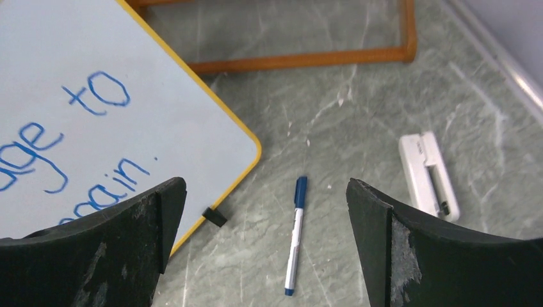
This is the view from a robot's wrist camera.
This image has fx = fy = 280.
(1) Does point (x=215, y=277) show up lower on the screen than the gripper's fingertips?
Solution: Yes.
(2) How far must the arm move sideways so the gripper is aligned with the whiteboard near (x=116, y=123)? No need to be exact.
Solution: Left by 6 inches.
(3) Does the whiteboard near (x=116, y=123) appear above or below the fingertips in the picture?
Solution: Above.
